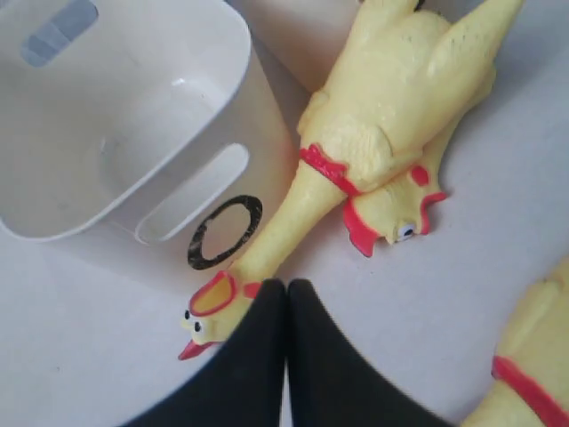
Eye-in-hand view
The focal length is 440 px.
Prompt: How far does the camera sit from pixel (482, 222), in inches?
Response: 12.0 in or so.

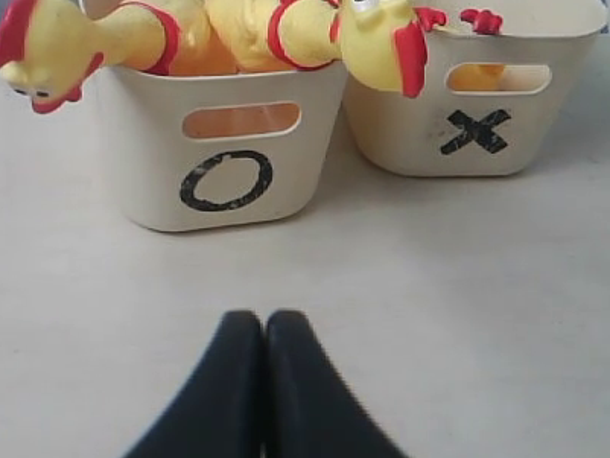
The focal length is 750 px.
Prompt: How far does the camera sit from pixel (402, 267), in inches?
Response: 21.6 in or so.

